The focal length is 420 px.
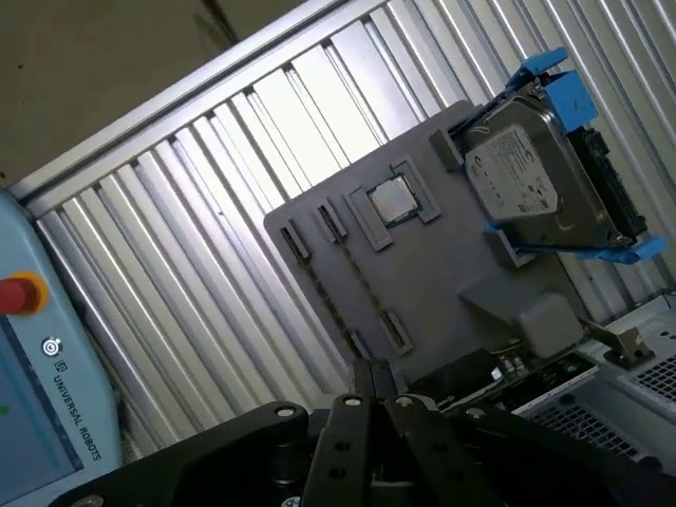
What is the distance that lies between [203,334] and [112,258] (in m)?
0.106

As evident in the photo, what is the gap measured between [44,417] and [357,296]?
0.285 m

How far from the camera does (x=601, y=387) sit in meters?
0.298

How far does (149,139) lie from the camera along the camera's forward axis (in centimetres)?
36.1

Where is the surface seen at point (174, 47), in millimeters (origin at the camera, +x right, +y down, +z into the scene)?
(-395, -509, 995)

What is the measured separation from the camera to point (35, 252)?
33.9 centimetres

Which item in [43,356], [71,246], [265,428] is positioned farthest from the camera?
[71,246]

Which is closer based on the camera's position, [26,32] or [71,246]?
[71,246]

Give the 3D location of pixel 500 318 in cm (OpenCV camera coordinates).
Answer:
(10.4, 3.9, 26.9)

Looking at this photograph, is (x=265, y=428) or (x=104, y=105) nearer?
(x=265, y=428)

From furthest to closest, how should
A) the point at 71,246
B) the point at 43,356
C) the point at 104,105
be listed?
the point at 104,105, the point at 71,246, the point at 43,356

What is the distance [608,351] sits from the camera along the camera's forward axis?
35.0 centimetres

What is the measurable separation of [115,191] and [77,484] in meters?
0.253

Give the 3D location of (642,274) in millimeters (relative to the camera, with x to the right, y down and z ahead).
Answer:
(271, 14, 369)

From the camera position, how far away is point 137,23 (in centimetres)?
104.9

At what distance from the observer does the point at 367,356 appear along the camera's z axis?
0.352 m

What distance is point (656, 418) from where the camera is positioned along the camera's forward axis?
0.815ft

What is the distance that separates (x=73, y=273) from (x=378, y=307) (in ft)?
0.901

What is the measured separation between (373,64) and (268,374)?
0.944 ft

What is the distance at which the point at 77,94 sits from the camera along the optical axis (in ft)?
3.468

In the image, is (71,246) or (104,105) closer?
(71,246)

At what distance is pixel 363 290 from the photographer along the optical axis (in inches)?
14.29

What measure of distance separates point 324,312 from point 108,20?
1101mm
